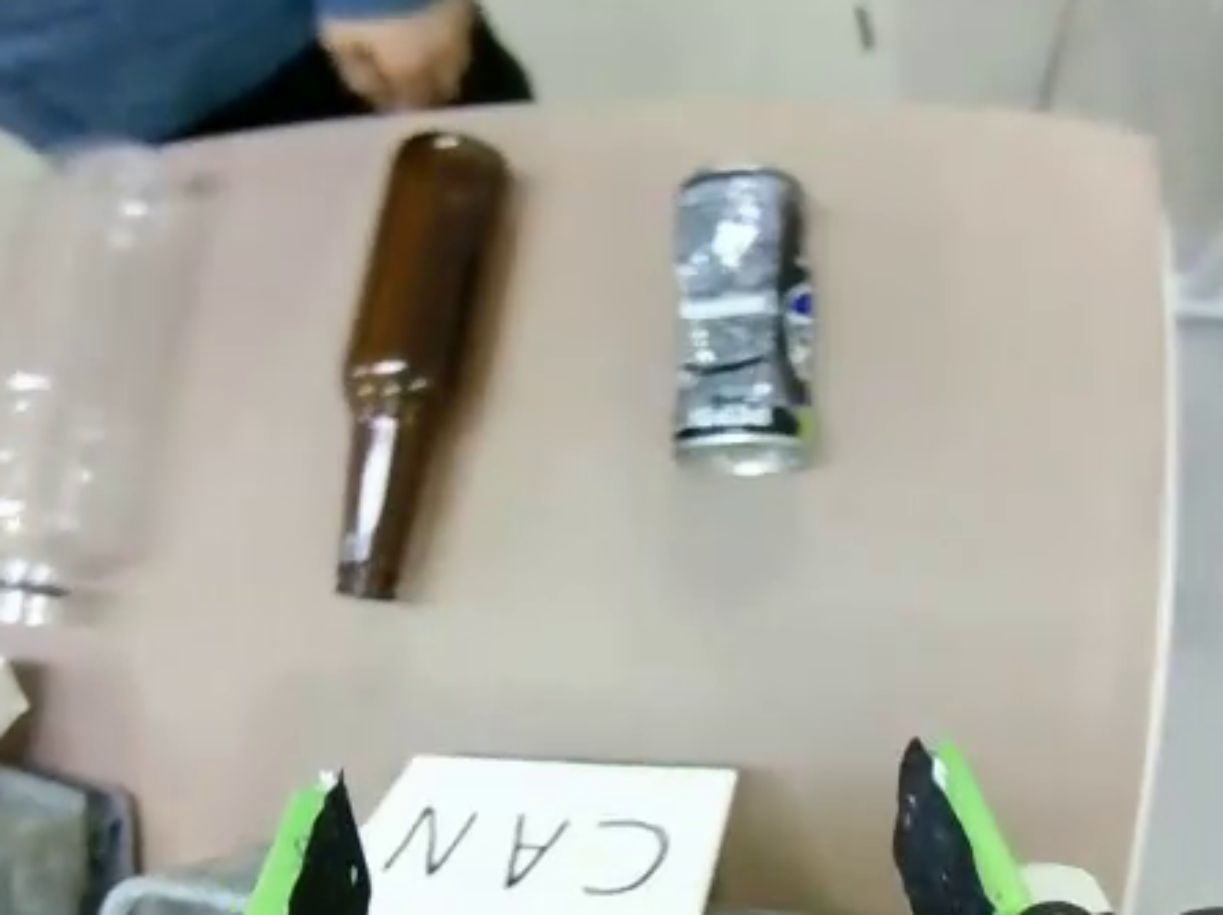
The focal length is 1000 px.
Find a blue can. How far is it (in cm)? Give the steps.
Position in the image: (743, 322)
Opposite edges: (744, 168), (744, 476)
Size in the image = 476 - 168 = 308 px
True size ~ 11.7 cm
Depth = focal length * true size / size in the image = 1000 * 11.7 / 308 = 38.0 cm
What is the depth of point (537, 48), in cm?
142.5
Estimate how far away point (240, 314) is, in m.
0.457
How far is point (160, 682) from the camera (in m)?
0.443
